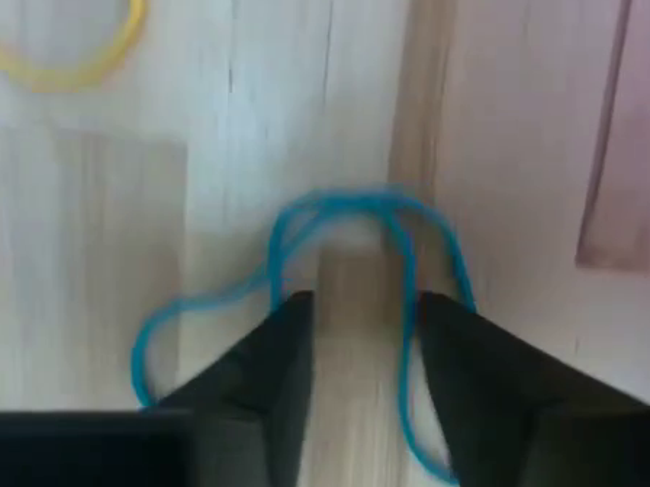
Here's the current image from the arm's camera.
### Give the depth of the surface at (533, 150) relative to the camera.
The camera is 9.0 centimeters from the surface at (533, 150).

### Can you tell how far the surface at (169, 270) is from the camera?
Somewhere near 9.6 centimeters.

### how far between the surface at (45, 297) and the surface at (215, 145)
Approximately 4.8 centimeters.

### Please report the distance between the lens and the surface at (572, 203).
Its depth is about 9.2 centimeters.

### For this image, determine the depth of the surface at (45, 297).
The surface at (45, 297) sits about 9.8 centimeters away.

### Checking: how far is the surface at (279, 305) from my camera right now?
It's roughly 9.7 centimeters from the lens.

